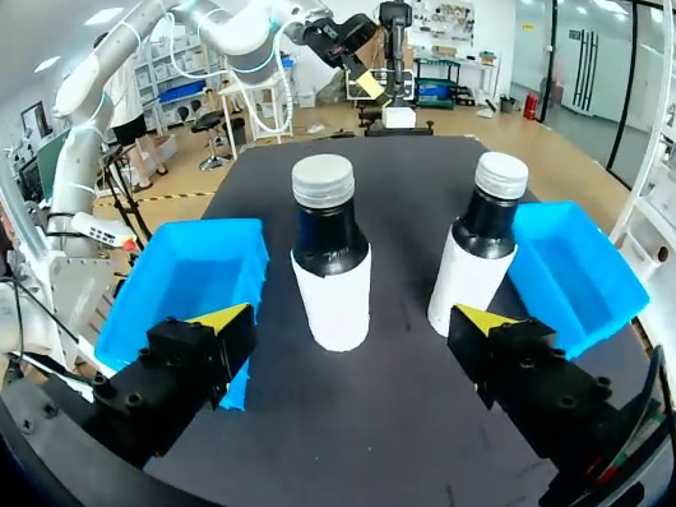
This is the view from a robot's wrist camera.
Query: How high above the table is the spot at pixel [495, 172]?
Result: Roughly 7.6 inches
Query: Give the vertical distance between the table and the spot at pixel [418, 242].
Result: Roughly 0.0 inches
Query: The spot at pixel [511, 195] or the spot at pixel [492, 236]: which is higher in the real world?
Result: The spot at pixel [511, 195]
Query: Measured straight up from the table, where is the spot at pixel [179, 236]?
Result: Roughly 2.2 inches
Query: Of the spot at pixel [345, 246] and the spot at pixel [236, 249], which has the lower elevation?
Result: The spot at pixel [236, 249]
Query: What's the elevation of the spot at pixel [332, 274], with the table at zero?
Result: Roughly 5.0 inches
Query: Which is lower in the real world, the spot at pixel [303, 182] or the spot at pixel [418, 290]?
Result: The spot at pixel [418, 290]
